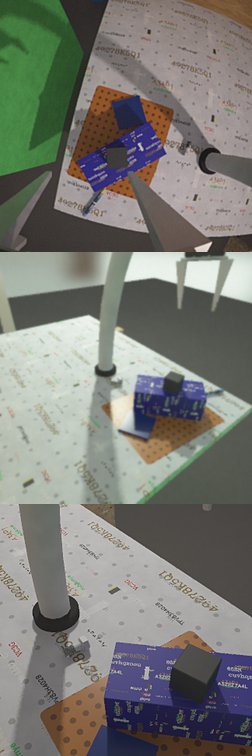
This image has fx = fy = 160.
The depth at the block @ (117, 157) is 362 millimetres.
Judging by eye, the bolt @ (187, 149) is 481 millimetres from the camera.
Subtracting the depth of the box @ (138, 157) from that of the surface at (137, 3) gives 143 millimetres.
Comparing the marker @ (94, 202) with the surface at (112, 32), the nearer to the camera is the marker @ (94, 202).
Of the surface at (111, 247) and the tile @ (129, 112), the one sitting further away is the surface at (111, 247).
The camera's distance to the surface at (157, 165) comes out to 493 millimetres.
